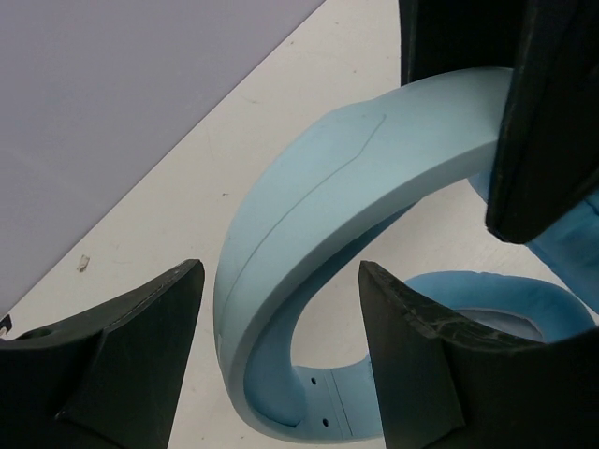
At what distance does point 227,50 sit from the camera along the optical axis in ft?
1.967

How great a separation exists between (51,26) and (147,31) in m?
0.118

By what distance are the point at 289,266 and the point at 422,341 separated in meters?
0.035

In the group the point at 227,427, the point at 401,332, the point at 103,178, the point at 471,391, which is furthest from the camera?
the point at 103,178

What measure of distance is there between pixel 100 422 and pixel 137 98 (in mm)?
570

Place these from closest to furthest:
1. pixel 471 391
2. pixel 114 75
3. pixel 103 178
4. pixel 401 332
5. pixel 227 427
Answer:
pixel 471 391 < pixel 401 332 < pixel 227 427 < pixel 114 75 < pixel 103 178

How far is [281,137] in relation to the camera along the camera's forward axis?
1.775 feet

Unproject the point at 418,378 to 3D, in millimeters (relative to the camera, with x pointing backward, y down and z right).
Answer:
(-84, 35, 29)

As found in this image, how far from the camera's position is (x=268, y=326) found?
0.350 feet

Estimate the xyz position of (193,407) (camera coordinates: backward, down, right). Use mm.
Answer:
(-407, 200, -111)

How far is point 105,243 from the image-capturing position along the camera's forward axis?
0.590m

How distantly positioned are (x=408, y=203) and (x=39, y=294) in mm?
688

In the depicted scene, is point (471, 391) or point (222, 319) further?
point (222, 319)

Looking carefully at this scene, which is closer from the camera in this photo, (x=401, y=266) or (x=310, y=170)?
(x=310, y=170)

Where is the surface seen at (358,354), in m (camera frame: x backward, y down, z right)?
(-0.364, 0.125, 0.066)

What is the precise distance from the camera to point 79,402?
68mm

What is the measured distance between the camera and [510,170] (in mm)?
79

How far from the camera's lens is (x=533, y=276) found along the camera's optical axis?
13.36 inches

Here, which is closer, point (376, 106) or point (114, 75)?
point (376, 106)

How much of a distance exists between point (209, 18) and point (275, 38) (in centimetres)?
13.0

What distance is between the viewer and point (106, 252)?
58.0 cm

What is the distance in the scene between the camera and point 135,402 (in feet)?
0.293

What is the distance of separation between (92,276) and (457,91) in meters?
0.601
